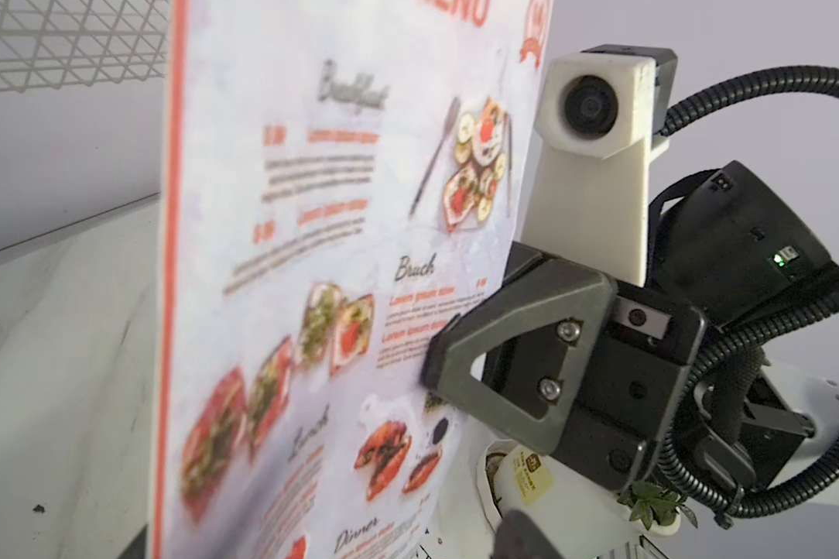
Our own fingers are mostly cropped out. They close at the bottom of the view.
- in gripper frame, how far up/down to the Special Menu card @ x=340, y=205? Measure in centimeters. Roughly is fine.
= 5 up
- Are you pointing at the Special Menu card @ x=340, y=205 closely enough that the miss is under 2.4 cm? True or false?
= false
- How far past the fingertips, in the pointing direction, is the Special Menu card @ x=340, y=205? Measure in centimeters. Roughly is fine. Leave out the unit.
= 2
